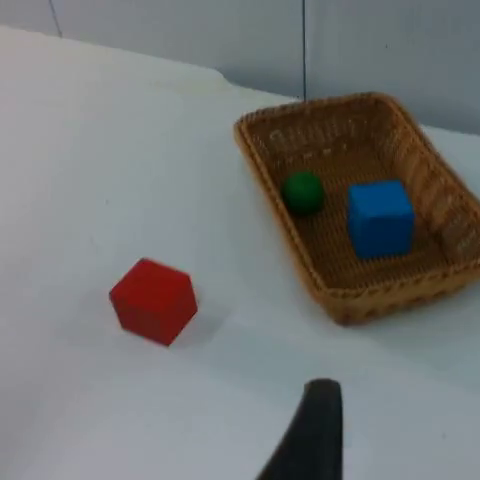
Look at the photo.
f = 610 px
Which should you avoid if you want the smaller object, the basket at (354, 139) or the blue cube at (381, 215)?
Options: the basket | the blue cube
the basket
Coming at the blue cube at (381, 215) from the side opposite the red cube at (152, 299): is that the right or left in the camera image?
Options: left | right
right
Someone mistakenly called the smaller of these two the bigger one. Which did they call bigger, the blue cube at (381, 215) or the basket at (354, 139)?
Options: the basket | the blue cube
the blue cube
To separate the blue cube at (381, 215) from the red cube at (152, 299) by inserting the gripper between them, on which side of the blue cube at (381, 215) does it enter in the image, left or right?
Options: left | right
left
